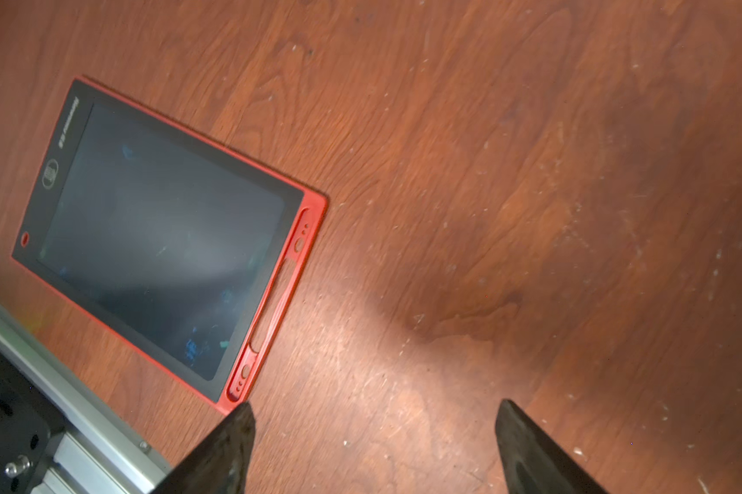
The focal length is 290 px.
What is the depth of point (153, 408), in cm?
19.3
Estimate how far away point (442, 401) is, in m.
0.159
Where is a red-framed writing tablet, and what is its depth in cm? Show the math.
Location: (156, 232)
Endpoints: (114, 333), (209, 138)
Apparent size = √((209 - 114)² + (333 - 138)²) = 217 px
Real size ≈ 13.9 cm
Depth = focal length · real size / apparent size = 290 · 13.9 / 217 = 18.6 cm
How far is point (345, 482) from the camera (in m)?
0.168
